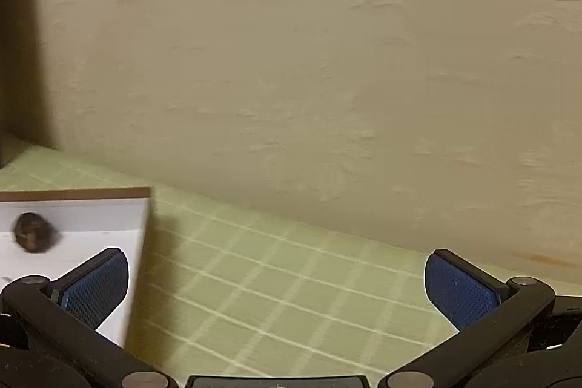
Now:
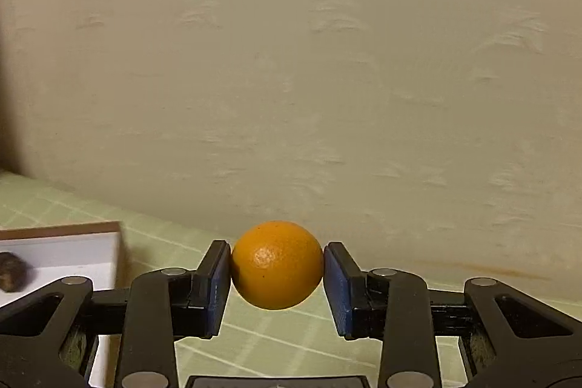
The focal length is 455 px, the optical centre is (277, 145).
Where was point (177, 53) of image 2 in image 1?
[217, 27]
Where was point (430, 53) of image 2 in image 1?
[465, 31]
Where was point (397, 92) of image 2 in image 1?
[433, 68]
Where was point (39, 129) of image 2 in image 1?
[72, 102]
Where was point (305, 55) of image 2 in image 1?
[344, 30]
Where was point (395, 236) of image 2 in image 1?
[424, 216]
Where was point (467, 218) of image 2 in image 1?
[497, 199]
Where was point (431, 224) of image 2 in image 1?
[461, 205]
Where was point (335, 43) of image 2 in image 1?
[374, 19]
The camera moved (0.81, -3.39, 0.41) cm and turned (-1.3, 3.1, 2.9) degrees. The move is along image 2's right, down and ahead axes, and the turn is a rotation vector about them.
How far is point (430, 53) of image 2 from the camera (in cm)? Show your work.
In image 1: (465, 31)
Lens distortion: too large to triangulate
Estimated depth ≈ 32.6 cm
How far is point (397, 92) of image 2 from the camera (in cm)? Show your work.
In image 1: (433, 68)
Lens distortion: too large to triangulate
Estimated depth ≈ 34.8 cm
